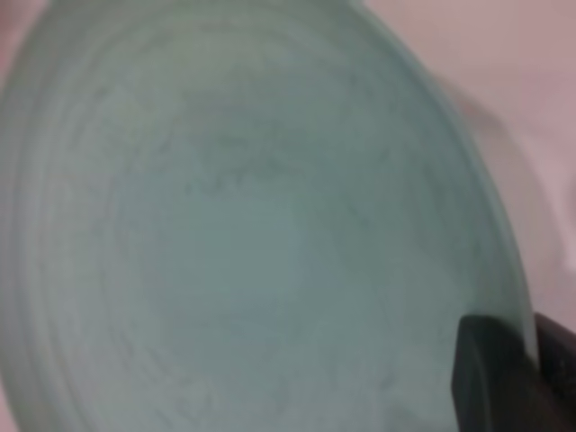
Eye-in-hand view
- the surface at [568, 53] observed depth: 19.9 cm
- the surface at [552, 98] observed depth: 20.3 cm
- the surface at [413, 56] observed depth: 21.8 cm
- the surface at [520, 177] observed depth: 20.4 cm
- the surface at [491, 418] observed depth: 8.5 cm
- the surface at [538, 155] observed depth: 20.3 cm
